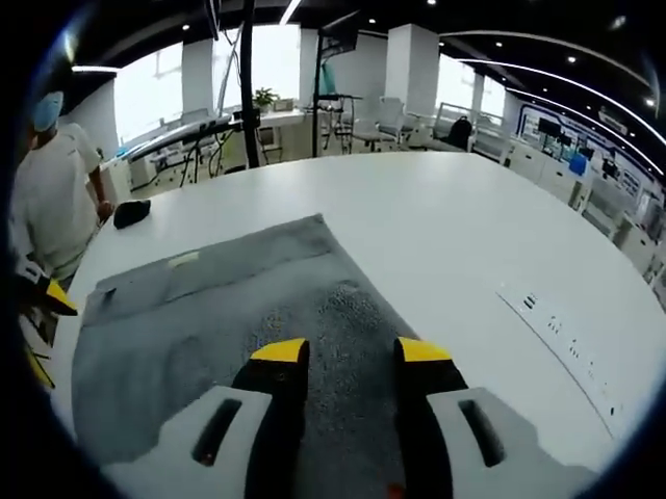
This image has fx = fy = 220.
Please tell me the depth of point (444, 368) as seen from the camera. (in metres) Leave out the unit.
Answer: 0.073
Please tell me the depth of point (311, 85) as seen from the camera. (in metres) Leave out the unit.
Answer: 3.541
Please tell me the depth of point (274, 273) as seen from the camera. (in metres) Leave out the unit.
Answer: 0.192
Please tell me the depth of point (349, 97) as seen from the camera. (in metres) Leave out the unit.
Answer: 1.364
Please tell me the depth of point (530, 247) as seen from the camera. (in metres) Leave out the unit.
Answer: 0.234
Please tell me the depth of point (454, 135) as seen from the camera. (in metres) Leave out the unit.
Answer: 2.013
